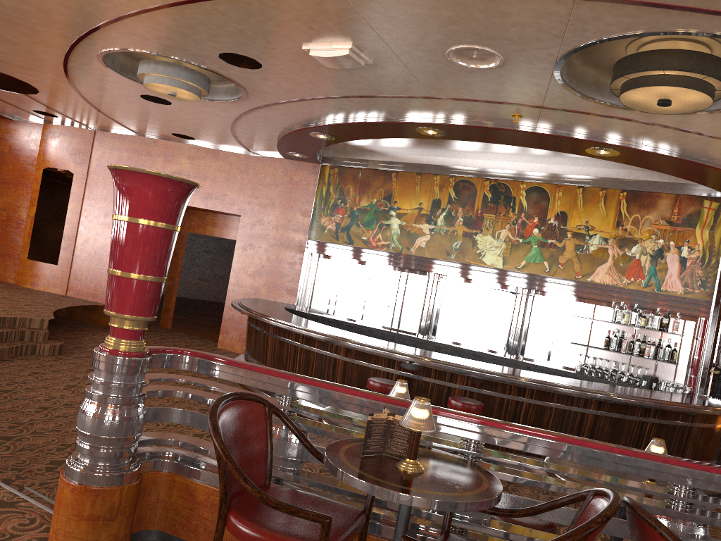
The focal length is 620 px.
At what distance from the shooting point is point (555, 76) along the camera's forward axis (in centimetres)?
498

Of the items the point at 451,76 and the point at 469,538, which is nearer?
the point at 469,538

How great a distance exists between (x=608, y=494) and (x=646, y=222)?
7.17 m

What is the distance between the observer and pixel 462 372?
21.3 feet

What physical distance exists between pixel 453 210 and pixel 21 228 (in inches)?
331

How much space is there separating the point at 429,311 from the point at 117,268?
751cm

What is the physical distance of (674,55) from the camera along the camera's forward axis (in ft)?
14.0

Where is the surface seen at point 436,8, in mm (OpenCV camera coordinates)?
(512, -1810, 4182)

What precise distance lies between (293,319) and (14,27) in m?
4.39

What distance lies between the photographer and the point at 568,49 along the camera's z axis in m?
4.45

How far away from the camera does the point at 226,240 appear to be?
21.9 meters

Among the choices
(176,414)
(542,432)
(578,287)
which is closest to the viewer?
(542,432)

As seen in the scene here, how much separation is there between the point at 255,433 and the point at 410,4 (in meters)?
3.07

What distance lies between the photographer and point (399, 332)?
32.7ft

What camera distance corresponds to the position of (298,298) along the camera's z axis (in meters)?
11.0

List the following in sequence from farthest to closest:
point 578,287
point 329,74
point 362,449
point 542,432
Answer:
point 578,287, point 329,74, point 542,432, point 362,449

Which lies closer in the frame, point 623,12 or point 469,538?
point 469,538

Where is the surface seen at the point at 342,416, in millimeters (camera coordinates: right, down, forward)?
(-79, 601, 2731)

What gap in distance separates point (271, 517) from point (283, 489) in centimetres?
27

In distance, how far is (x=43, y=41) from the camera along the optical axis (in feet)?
21.7

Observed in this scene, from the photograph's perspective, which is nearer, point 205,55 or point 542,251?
point 205,55

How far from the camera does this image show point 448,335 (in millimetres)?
9794

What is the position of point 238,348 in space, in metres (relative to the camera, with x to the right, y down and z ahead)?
(-2.18, 1.24, 11.16)
